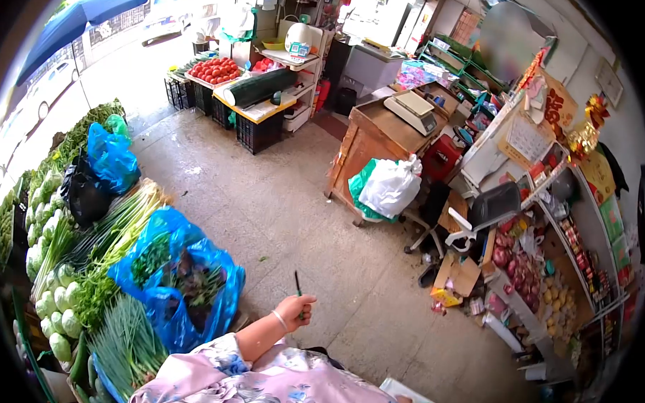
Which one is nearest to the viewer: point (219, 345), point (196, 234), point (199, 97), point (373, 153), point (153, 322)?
point (219, 345)

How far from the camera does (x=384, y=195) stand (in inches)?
46.50

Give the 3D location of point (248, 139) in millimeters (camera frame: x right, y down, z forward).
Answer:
(-640, -548, 1794)

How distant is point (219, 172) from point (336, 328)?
150.9 centimetres

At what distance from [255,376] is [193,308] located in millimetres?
428

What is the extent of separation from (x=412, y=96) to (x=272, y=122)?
110.9 cm

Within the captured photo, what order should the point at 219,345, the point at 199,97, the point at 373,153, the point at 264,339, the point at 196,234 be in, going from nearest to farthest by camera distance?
1. the point at 219,345
2. the point at 264,339
3. the point at 196,234
4. the point at 373,153
5. the point at 199,97

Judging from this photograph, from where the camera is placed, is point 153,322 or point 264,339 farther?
point 153,322

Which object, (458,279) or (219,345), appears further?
(458,279)

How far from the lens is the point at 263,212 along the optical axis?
61.72 inches

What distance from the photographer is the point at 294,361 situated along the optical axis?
0.316 meters

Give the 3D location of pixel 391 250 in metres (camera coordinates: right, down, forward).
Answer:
(0.534, 0.378, 1.612)

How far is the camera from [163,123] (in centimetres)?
192.1

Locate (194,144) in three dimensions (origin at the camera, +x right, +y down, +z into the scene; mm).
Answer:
(-1239, -565, 1814)

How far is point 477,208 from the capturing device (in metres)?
1.463

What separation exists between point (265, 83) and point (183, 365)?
70.34 inches

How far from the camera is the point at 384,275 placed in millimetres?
1493

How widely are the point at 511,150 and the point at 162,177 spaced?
2837 millimetres

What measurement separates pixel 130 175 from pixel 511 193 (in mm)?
2363

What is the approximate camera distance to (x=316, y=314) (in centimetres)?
124.0

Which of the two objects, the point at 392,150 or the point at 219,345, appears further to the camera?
the point at 392,150

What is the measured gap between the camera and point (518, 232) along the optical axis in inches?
41.23

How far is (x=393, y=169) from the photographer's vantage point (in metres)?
1.091
